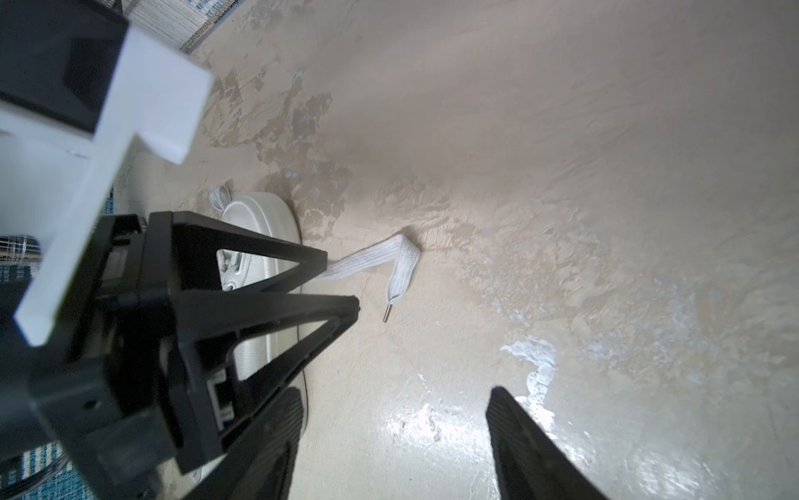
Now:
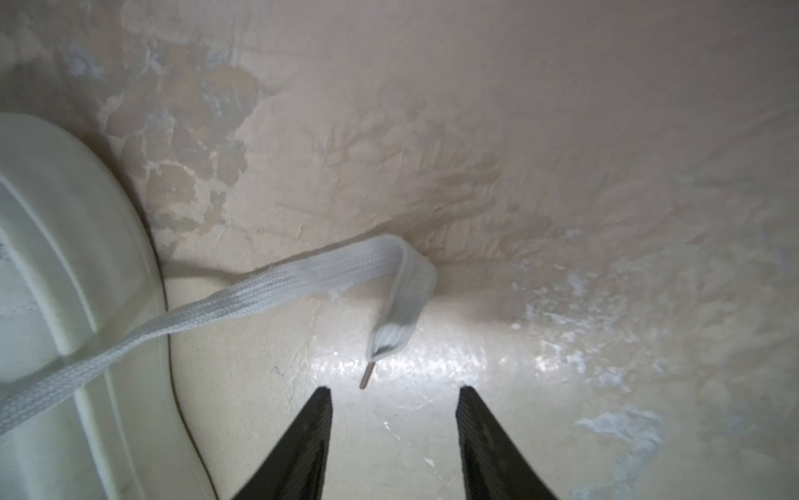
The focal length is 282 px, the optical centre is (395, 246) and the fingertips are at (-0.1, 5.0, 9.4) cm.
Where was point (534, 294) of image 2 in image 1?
[470, 265]
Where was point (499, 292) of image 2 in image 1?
[452, 265]
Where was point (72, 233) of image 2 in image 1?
[278, 235]
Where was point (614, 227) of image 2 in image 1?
[505, 227]
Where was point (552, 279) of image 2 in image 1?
[478, 257]
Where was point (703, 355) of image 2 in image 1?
[567, 301]
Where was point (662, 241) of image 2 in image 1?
[531, 233]
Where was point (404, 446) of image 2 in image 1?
[406, 364]
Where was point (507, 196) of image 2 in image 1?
[453, 215]
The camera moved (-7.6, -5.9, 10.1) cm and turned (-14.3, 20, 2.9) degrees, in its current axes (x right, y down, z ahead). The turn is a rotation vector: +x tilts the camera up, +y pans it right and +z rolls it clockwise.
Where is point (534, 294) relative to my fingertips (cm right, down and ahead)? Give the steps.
In image 1: (470, 265)
Lens distortion: small
With the camera's turn undone = (470, 265) rotated by (14.3, -20, -2.9) degrees = (369, 193)
Parallax in x = 369 - 534 = -165 px
Pixels from centre = 369 - 395 = -26 px
Depth = (focal length * move right - pixels from centre * move ahead) / parallax = (282 * (-7.6) - (-26) * 10.1) / (-165) = (-2143.2 - (-262.6)) / (-165) = -1880.6 / (-165) = 11.4 cm
Right of the camera = (x - centre x) * depth / focal length = (534 - 395) * 11.4 / 282 = 5.6 cm
Down from the camera = (y - centre y) * depth / focal length = (294 - 246) * 11.4 / 282 = 1.9 cm
From the fingertips = (right, down, depth) - fingertips = (5.6, 1.9, 11.4) - (-0.1, 5.0, 9.4) = (5.7, -3.1, 2.0) cm
Between the fingers? no
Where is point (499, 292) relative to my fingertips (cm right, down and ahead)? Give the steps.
In image 1: (452, 265)
Lens distortion: small
With the camera's turn undone = (452, 265) rotated by (14.3, -20, -2.9) degrees = (351, 193)
Parallax in x = 351 - 499 = -148 px
Pixels from centre = 351 - 395 = -44 px
Depth = (focal length * move right - pixels from centre * move ahead) / parallax = (282 * (-7.6) - (-44) * 10.1) / (-148) = (-2143.2 - (-444.4)) / (-148) = -1698.8 / (-148) = 11.5 cm
Right of the camera = (x - centre x) * depth / focal length = (499 - 395) * 11.5 / 282 = 4.2 cm
Down from the camera = (y - centre y) * depth / focal length = (292 - 246) * 11.5 / 282 = 1.9 cm
From the fingertips = (right, down, depth) - fingertips = (4.2, 1.9, 11.5) - (-0.1, 5.0, 9.4) = (4.3, -3.1, 2.1) cm
Between the fingers? no
